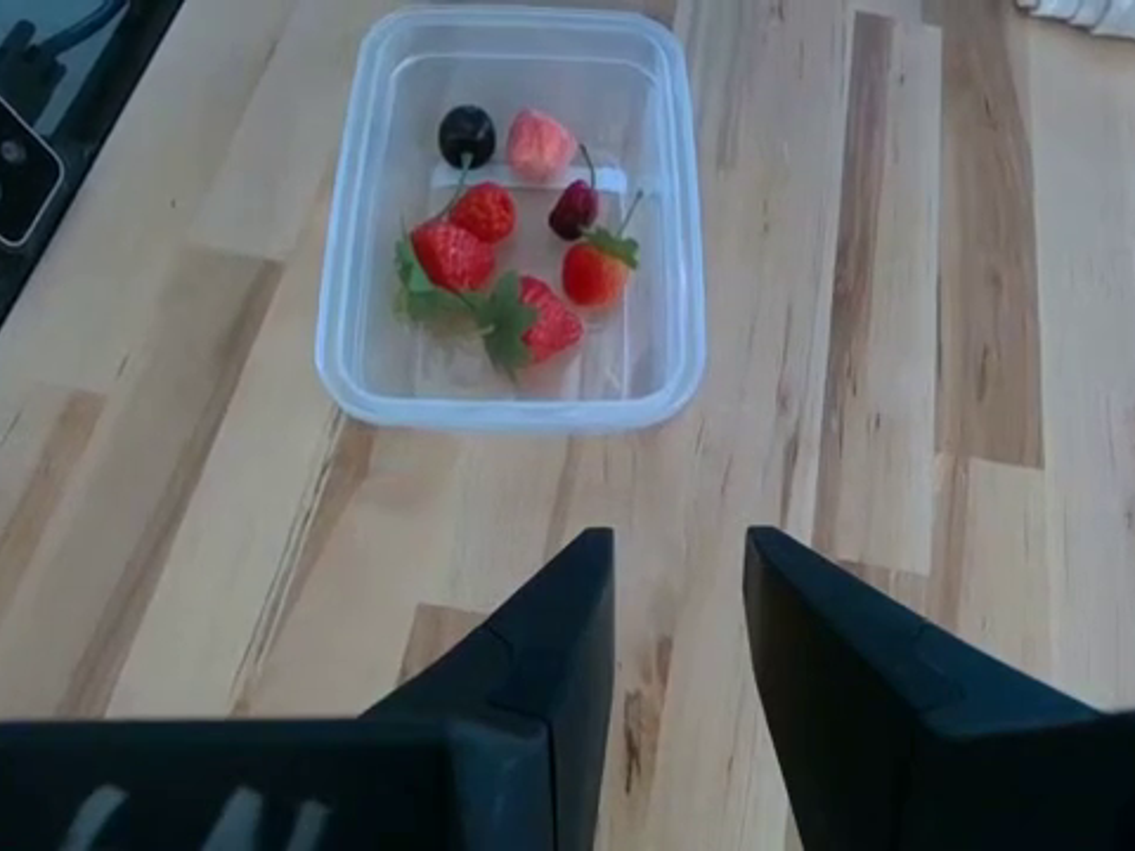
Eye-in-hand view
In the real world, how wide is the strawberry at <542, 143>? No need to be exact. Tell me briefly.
The strawberry at <542, 143>: about 1 in.
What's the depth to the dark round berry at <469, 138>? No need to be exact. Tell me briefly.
Looks like 12 in.
